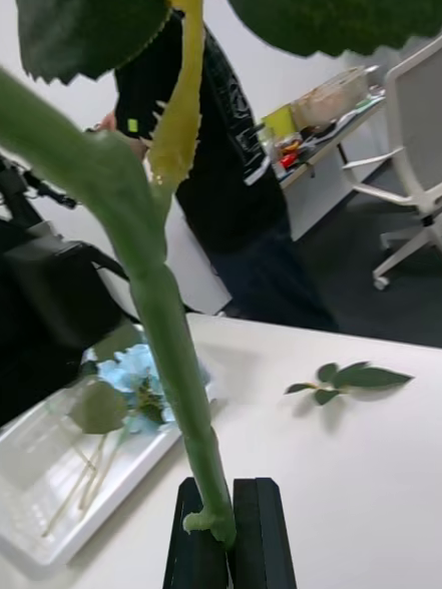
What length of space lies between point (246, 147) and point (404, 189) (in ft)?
3.253

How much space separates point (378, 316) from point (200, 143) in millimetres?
1284

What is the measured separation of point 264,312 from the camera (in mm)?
1133

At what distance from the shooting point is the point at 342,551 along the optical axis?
1.181ft

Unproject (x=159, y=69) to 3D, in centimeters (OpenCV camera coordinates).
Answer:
(-11.8, -43.3, 75.2)

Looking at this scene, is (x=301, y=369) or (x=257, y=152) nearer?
(x=301, y=369)

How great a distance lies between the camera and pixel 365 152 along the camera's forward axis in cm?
328.3

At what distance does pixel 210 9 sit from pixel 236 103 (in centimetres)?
192.8

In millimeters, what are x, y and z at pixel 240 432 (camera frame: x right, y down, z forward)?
(27, 196, 560)

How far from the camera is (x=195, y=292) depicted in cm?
258.1

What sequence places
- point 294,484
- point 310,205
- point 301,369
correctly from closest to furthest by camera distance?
point 294,484
point 301,369
point 310,205

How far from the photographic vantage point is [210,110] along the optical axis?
852 millimetres

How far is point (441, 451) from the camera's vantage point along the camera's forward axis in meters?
0.390

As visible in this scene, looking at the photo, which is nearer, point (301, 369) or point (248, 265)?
point (301, 369)

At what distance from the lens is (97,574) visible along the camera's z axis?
47.8 centimetres

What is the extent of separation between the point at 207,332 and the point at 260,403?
31.1cm

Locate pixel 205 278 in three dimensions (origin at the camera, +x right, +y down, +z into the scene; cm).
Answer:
(-9.9, -10.2, 260.2)

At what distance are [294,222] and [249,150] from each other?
6.968 ft

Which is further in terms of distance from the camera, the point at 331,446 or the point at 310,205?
the point at 310,205

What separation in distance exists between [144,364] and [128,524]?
0.216m

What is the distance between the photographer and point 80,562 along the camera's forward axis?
50.8 centimetres

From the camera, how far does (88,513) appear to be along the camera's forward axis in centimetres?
56.9

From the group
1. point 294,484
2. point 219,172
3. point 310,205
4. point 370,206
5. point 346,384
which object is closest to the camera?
point 294,484
